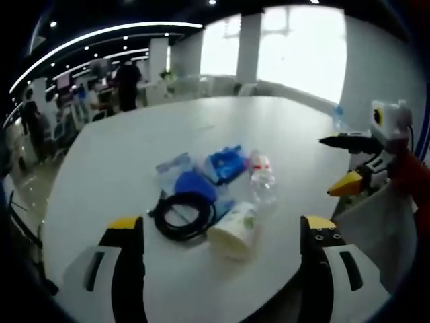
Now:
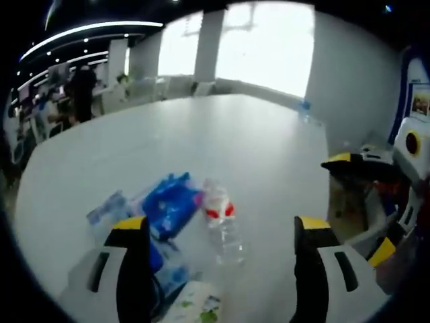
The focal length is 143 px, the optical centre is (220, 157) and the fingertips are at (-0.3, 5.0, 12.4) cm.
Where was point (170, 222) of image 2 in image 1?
[225, 173]
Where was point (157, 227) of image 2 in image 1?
[217, 173]
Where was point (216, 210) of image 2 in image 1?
[259, 165]
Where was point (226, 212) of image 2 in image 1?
[266, 166]
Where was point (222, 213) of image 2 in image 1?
[263, 167]
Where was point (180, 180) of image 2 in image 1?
[234, 149]
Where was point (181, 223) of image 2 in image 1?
[233, 176]
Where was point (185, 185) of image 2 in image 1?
[237, 153]
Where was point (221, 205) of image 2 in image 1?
[263, 163]
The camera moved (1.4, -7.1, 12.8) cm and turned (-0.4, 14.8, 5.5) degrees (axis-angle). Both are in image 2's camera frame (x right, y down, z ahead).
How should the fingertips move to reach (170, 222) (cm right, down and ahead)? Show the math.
In image 1: (225, 173)
Lens distortion: too large to triangulate
Depth ≈ 21.0 cm
Right of the camera ≈ -8.4 cm
Down from the camera ≈ 10.7 cm
From the fingertips = (right, down, depth) − fingertips = (-8.4, 10.7, 21.0) − (-0.3, 5.0, 12.4) = (-8.1, 5.7, 8.6) cm
Between the fingers? no
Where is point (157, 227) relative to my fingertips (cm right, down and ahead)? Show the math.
In image 1: (217, 173)
Lens distortion: too large to triangulate
Depth ≈ 19.3 cm
Right of the camera ≈ -10.1 cm
Down from the camera ≈ 11.1 cm
From the fingertips = (right, down, depth) − fingertips = (-10.1, 11.1, 19.3) − (-0.3, 5.0, 12.4) = (-9.8, 6.1, 6.9) cm
Between the fingers? no
